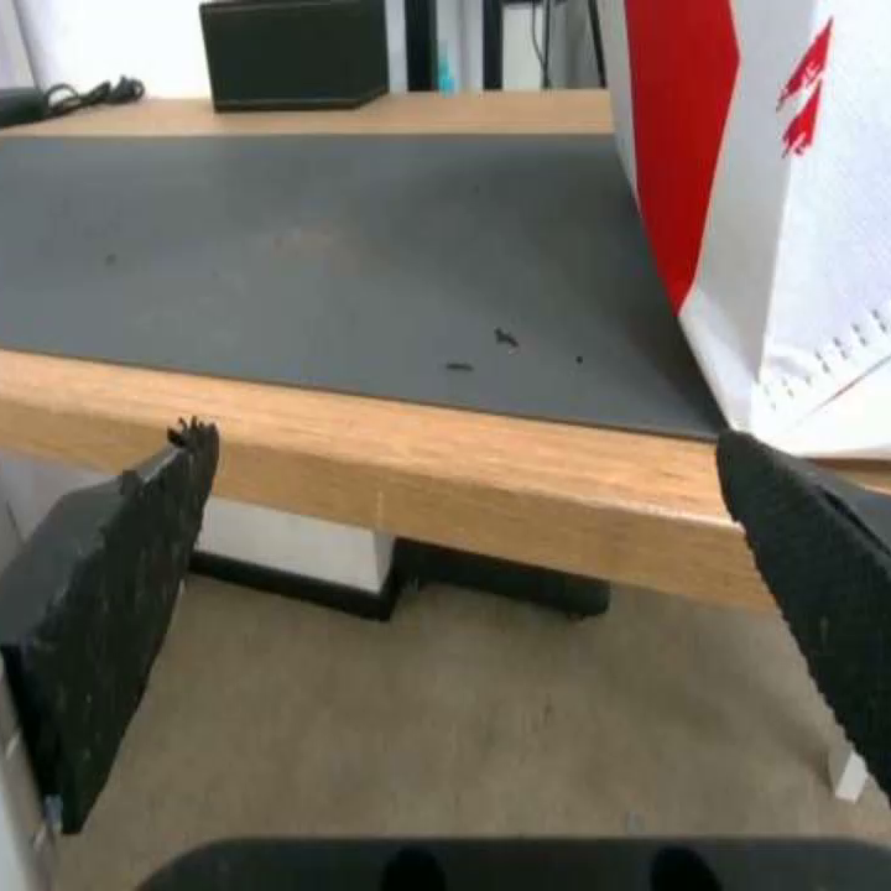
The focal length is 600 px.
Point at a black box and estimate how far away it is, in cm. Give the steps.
Position in the image: (281, 53)
Edges: (207, 55), (386, 55)
Apparent span = 386 - 207 = 179 px
True span ~ 22.9 cm
Distance from the camera = focal length * true span / apparent span = 600 * 22.9 / 179 = 76.8 cm
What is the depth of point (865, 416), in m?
0.181
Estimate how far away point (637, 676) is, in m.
1.231
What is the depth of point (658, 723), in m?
1.156
